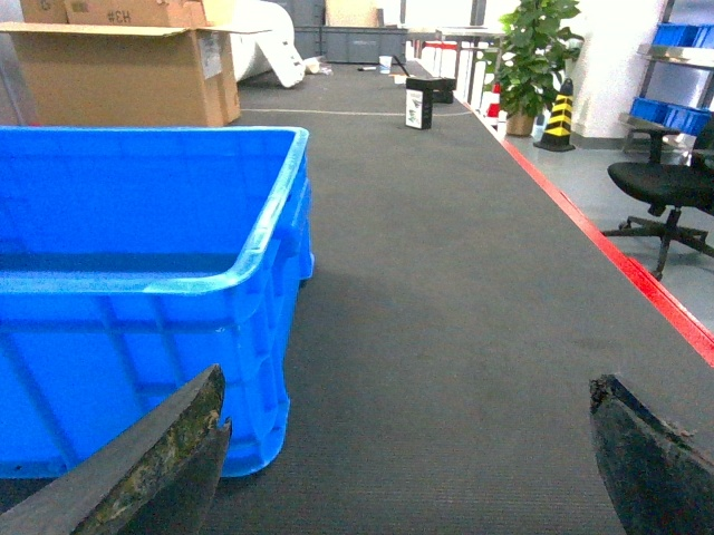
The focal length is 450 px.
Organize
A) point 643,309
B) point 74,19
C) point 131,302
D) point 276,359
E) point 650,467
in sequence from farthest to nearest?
point 74,19 > point 643,309 > point 276,359 > point 131,302 > point 650,467

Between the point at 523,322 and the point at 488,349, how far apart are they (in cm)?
6.9

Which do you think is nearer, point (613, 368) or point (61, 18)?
point (613, 368)

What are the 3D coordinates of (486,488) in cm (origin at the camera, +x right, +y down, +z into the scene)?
(8.7, 15.3, 32.1)

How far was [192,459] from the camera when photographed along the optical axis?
0.082 m

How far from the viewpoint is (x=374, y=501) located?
31.2 centimetres

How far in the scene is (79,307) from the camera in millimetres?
238

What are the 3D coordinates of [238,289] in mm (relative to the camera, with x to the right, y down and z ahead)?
(-69, 7, 244)

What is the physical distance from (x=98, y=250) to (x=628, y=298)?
2.181ft

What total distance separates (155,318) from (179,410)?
0.577ft

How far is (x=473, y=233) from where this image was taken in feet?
2.276

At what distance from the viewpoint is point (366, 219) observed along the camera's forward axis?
2.404 feet

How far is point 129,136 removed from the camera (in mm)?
497

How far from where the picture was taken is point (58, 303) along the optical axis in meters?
0.237

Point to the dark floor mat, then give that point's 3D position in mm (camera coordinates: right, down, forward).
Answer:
(446, 334), at (85, 61, 469)

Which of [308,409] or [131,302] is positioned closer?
[131,302]

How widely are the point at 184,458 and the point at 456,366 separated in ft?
1.222

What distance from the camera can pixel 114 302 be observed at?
23.7cm
